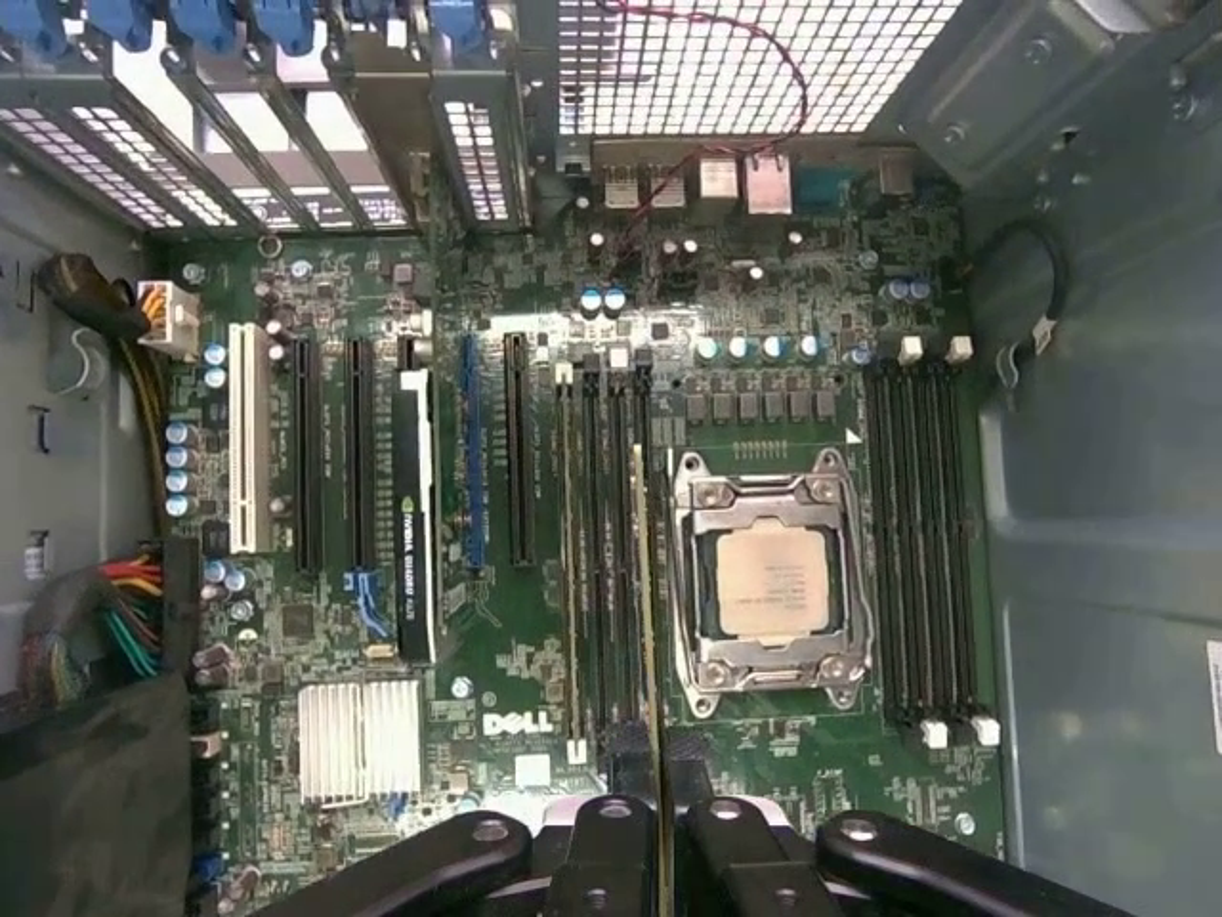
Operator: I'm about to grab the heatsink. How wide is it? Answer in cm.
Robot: 4cm
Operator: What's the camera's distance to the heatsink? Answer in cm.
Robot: 28cm
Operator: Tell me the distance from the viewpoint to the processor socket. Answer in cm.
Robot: 29cm
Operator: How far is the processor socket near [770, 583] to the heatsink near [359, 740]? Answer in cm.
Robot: 16cm
